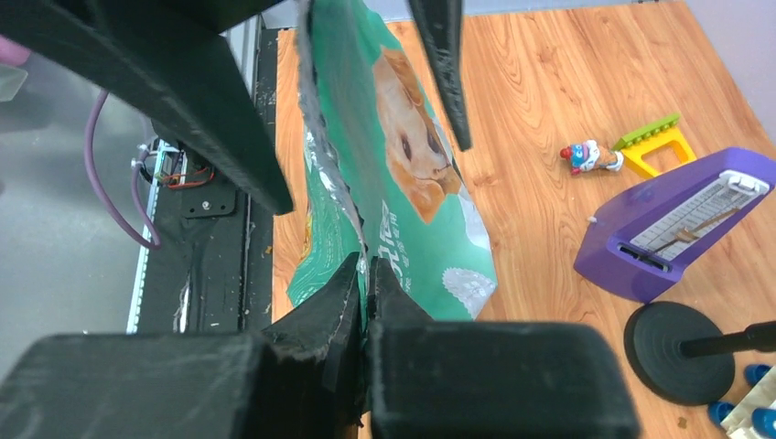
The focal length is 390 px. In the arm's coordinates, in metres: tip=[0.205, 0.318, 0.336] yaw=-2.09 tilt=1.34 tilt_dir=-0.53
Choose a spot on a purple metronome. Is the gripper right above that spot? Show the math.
Purple metronome: pixel (658, 224)
Going straight down, the gripper lands at: (370, 363)
Offset right in the picture ≈ 0.280 m
Offset up in the picture ≈ 0.114 m
Picture right, in the arm's axes = (cos(yaw), sin(yaw)) = (cos(-2.09), sin(-2.09)) = (-0.496, -0.868)
Picture up, in the arm's axes = (-sin(yaw), cos(yaw)) = (0.868, -0.496)
Move = offset right · picture right + offset up · picture up = 0.280 · (-0.496, -0.868) + 0.114 · (0.868, -0.496) = (-0.040, -0.300) m
Target = tip + move = (0.205, 0.318) + (-0.040, -0.300) = (0.165, 0.018) m
Distance to move = √((-0.040)² + (-0.300)²) = 0.303 m
Lined up (within 0.02 m)? 0.303 ≥ 0.02, so no
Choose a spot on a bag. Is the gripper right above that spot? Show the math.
Bag: pixel (392, 210)
Going straight down, the gripper lands at: (370, 363)
Offset right in the picture ≈ 0.011 m
Offset up in the picture ≈ 0.034 m
Picture right, in the arm's axes = (cos(yaw), sin(yaw)) = (cos(-2.09), sin(-2.09)) = (-0.496, -0.868)
Picture up, in the arm's axes = (-sin(yaw), cos(yaw)) = (0.868, -0.496)
Move = offset right · picture right + offset up · picture up = 0.011 · (-0.496, -0.868) + 0.034 · (0.868, -0.496) = (0.024, -0.026) m
Target = tip + move = (0.205, 0.318) + (0.024, -0.026) = (0.229, 0.292) m
Distance to move = √(0.024² + (-0.026)²) = 0.035 m
Lined up (within 0.02 m)? 0.035 ≥ 0.02, so no
